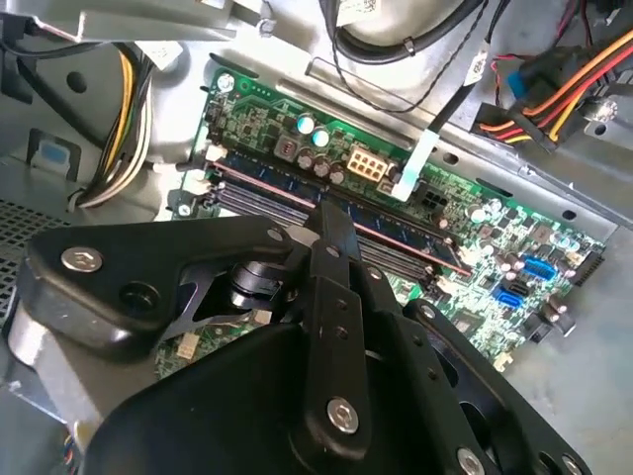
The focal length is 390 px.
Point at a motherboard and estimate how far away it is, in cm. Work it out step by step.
Pixel: (497, 264)
Endpoints: (203, 118), (567, 311)
Size in the image = √((567 - 203)² + (311 - 118)²) = 412 px
True size ≈ 23.9 cm
Depth = focal length × true size / size in the image = 390 × 23.9 / 412 = 22.6 cm
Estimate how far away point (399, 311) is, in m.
0.11
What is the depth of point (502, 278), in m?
0.24
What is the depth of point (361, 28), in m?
0.19
